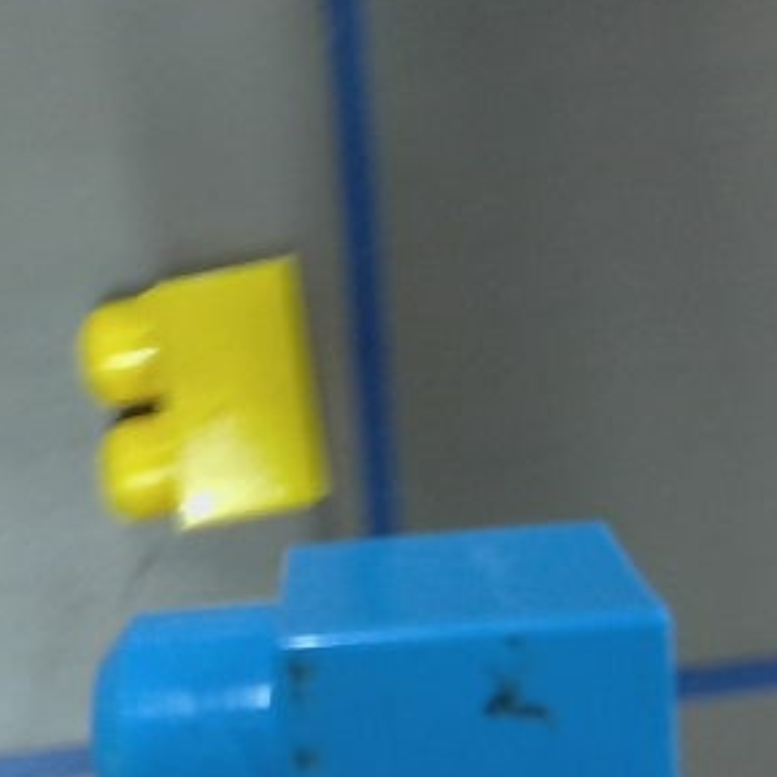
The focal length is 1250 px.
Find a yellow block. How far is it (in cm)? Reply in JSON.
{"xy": [200, 354], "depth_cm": 32.4}
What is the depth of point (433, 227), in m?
0.343
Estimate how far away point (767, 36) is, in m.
0.340
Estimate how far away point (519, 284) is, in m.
0.345
